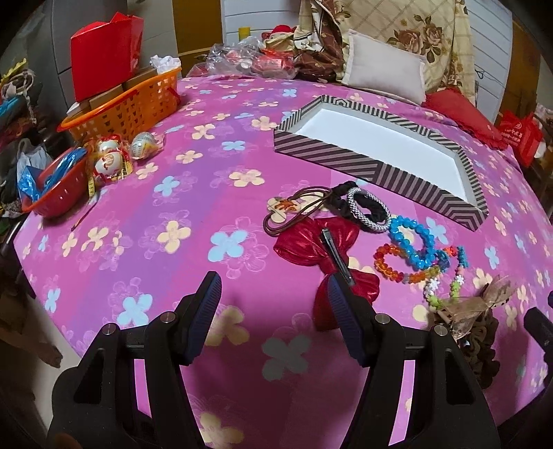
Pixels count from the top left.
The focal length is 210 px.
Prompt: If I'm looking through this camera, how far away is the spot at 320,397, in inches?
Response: 4.5 in, roughly.

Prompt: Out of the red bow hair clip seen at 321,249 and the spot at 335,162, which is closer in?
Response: The red bow hair clip seen at 321,249 is closer.

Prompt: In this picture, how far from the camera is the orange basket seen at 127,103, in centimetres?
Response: The camera is 29.3 cm from the orange basket seen at 127,103.

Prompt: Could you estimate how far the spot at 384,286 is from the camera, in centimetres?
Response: Its depth is about 16.8 cm.

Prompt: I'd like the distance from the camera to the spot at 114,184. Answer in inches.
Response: About 10.7 in from the camera.

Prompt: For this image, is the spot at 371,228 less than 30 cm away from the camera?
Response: Yes

